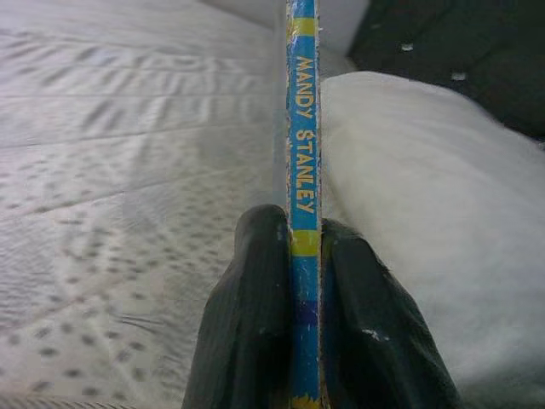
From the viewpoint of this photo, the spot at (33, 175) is 13 inches away.
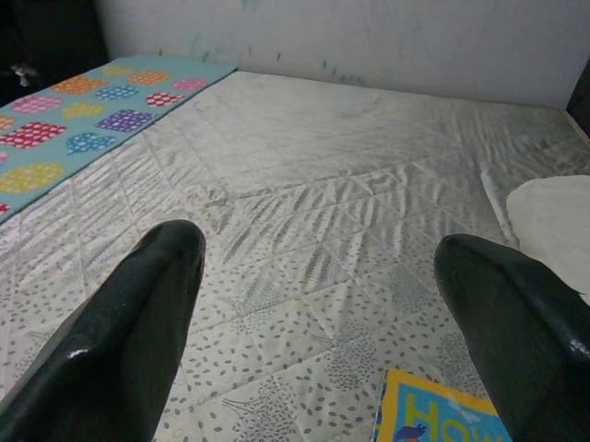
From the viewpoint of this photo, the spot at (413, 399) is 18 inches away.
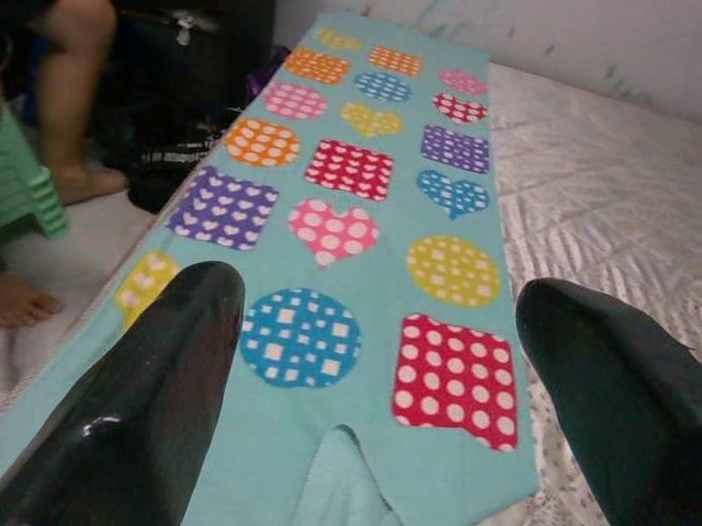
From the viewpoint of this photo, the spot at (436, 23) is 49 inches away.
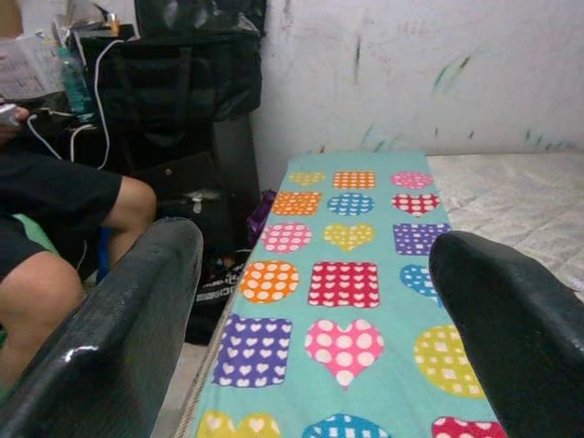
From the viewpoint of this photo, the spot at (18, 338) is 24 inches away.
